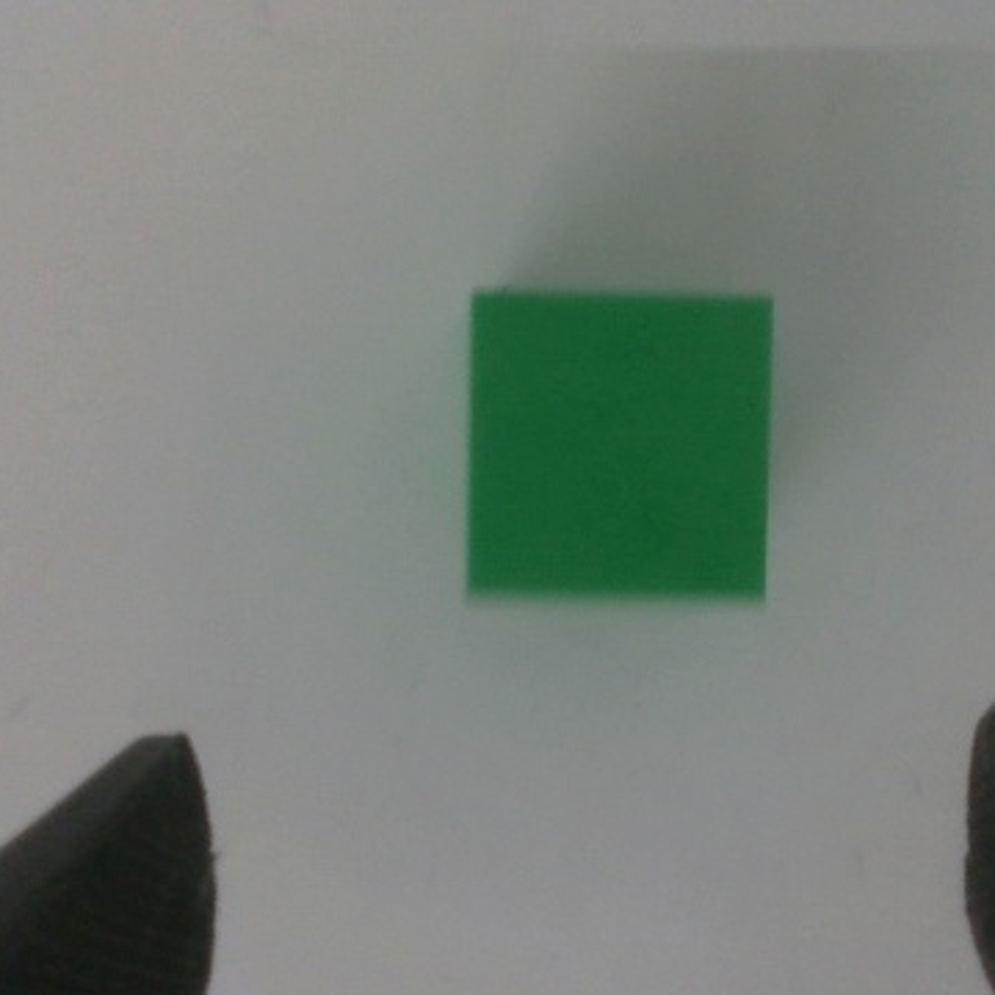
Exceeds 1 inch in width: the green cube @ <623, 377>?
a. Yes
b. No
a.
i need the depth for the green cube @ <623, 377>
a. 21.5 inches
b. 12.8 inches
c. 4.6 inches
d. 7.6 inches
d.
